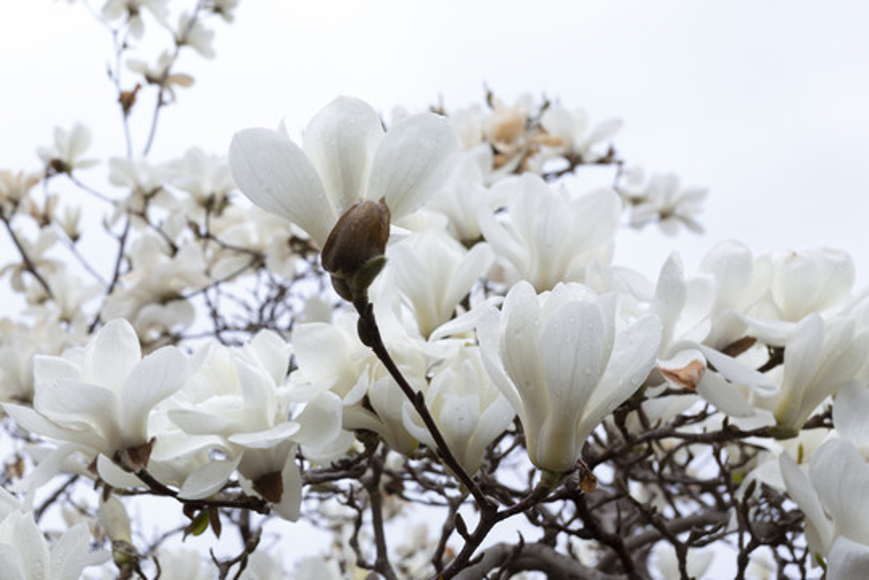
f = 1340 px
Is the distance from the camera to the dried bud casing @ <358, 237> greater than the distance to the spot at <856, 331>? Format: JSON
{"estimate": false}
How far away from the viewer does the white magnolia flower @ <343, 165> sit? In centimetres, please. Format: JSON
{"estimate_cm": 52.2}
Which is closest to the camera between the spot at <92, 442> and the spot at <366, 237>? Format: JSON
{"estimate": "spot at <366, 237>"}
What's the distance from my viewpoint to the magnolia petal @ <525, 353>? In centimetres, please. Format: JSON
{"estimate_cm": 50.3}
what is distance of the spot at <98, 350> to the camera
In centimetres, please. Format: JSON
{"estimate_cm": 55.5}
